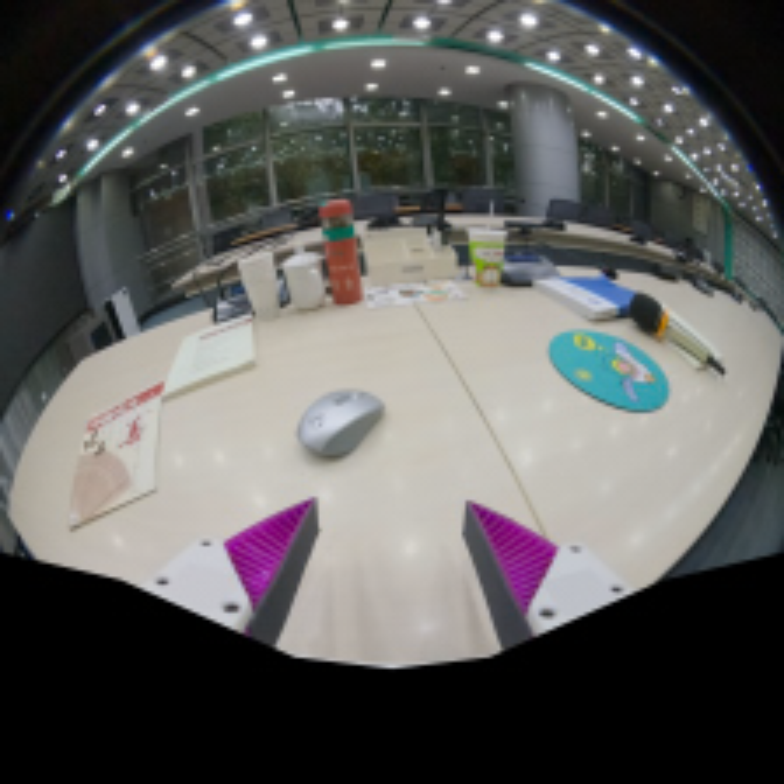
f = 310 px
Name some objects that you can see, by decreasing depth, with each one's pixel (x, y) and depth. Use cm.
1. beige box: [404, 253]; 71.5 cm
2. white mug: [306, 285]; 57.8 cm
3. green and white cup: [484, 246]; 57.6 cm
4. blue and white book: [589, 295]; 54.5 cm
5. red bottle: [337, 215]; 51.9 cm
6. round teal mouse pad: [610, 369]; 36.7 cm
7. silver computer mouse: [337, 421]; 29.0 cm

